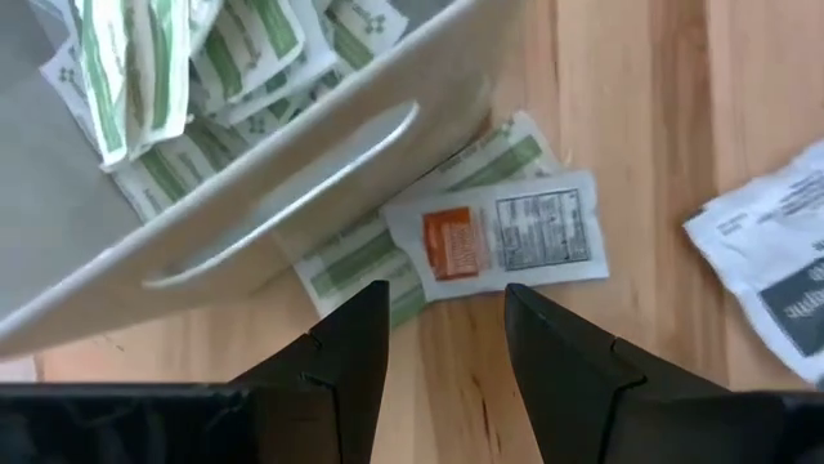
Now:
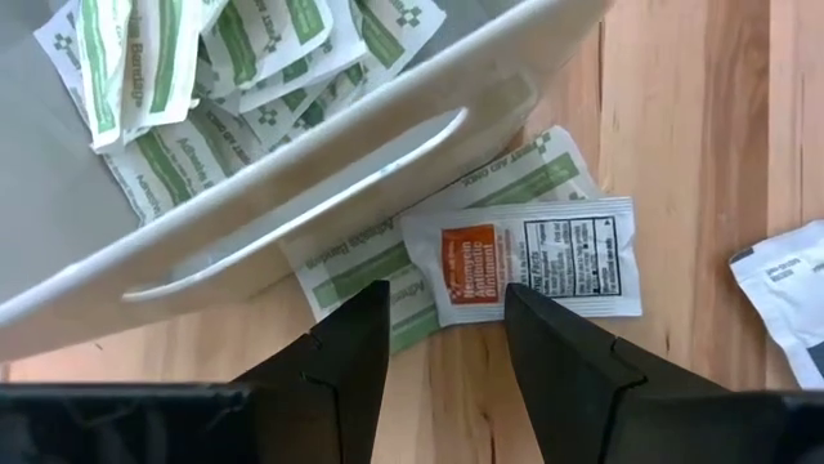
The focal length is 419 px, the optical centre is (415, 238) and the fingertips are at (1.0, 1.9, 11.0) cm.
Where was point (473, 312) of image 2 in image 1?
[456, 287]
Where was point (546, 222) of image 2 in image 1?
[516, 199]
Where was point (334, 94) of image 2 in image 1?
[313, 100]
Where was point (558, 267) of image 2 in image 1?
[529, 239]
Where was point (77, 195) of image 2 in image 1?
[92, 211]
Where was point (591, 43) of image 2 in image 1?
[545, 29]
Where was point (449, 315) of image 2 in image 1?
[435, 291]
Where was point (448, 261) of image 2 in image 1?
[430, 242]
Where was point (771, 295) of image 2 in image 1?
[724, 248]
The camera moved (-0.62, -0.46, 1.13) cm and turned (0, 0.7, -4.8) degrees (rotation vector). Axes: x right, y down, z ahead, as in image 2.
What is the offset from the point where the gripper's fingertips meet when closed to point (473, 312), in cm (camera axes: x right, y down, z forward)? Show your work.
In image 1: (456, 287)
Lens distortion: small
With the camera's turn undone = (456, 287) rotated by (0, -0.7, 4.8) degrees = (447, 290)
Parallax in x = 447 - 473 = -26 px
Pixels from centre = 447 - 415 = 32 px
Depth = (focal length * move right - pixels from centre * move ahead) / parallax = (419 * (-0.62) - 32 * 1.13) / (-26) = (-259.78 - 36.16) / (-26) = -295.94 / (-26) = 11.4 cm
Right of the camera = (x - centre x) * depth / focal length = (473 - 415) * 11.4 / 419 = 1.6 cm
Down from the camera = (y - centre y) * depth / focal length = (312 - 238) * 11.4 / 419 = 2.0 cm
From the fingertips = (right, down, depth) - fingertips = (1.6, 2.0, 11.4) - (1.0, 1.9, 11.0) = (0.6, 0.1, 0.4) cm
Between the fingers? yes
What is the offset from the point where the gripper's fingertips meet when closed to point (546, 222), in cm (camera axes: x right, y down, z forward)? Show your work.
In image 1: (516, 199)
Lens distortion: small
With the camera's turn undone = (516, 199) rotated by (0, -0.7, 4.8) degrees = (514, 207)
Parallax in x = 514 - 546 = -32 px
Pixels from centre = 514 - 415 = 99 px
Depth = (focal length * move right - pixels from centre * move ahead) / parallax = (419 * (-0.62) - 99 * 1.13) / (-32) = (-259.78 - 111.87) / (-32) = -371.65 / (-32) = 11.6 cm
Right of the camera = (x - centre x) * depth / focal length = (546 - 415) * 11.6 / 419 = 3.6 cm
Down from the camera = (y - centre y) * depth / focal length = (222 - 238) * 11.6 / 419 = -0.4 cm
From the fingertips = (right, down, depth) - fingertips = (3.6, -0.4, 11.6) - (1.0, 1.9, 11.0) = (2.6, -2.3, 0.6) cm
Between the fingers? no
